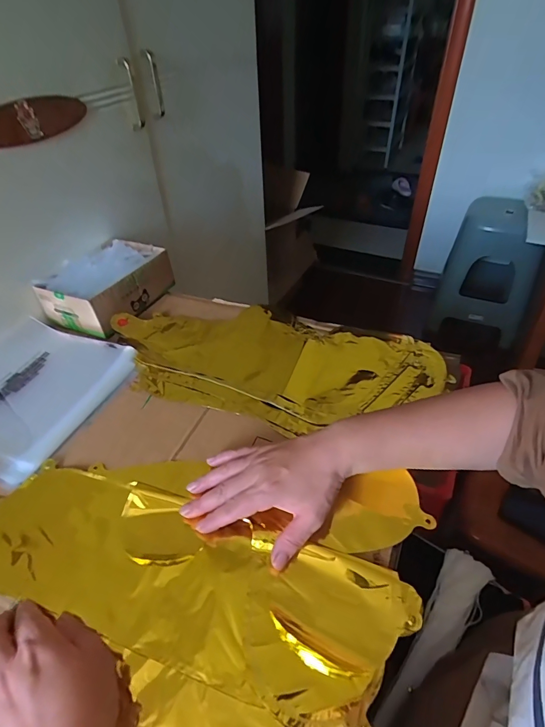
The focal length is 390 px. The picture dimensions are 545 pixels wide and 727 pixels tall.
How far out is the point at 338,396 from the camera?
1.653ft

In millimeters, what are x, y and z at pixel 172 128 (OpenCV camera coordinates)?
(-267, -630, 1047)

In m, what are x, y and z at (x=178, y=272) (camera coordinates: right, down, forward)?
(-0.314, -0.304, 1.305)

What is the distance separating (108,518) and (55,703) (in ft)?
0.526

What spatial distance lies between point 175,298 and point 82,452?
0.322m

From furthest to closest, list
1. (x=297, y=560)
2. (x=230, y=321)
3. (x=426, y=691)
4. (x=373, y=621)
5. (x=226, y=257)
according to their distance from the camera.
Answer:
(x=226, y=257), (x=230, y=321), (x=426, y=691), (x=297, y=560), (x=373, y=621)

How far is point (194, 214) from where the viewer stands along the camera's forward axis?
121.4 cm

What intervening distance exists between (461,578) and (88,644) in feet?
1.534

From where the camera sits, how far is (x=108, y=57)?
623 mm

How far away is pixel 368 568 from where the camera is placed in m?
0.355

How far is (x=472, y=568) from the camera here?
0.555 meters

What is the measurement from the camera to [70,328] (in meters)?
0.646

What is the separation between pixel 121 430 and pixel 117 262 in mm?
308

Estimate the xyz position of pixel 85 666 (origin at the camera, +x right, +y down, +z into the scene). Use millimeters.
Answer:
(-131, 212, 274)

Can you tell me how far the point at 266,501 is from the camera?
1.172 ft

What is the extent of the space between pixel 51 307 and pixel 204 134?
69.2 centimetres

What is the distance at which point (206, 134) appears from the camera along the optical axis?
40.89 inches

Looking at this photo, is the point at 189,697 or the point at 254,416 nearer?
the point at 189,697

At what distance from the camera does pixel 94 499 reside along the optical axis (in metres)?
0.407

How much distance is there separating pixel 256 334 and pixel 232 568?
348 millimetres

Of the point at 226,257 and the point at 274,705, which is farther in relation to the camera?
the point at 226,257

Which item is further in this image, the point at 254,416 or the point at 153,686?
the point at 254,416

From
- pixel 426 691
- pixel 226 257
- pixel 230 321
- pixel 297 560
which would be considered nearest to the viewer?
pixel 297 560
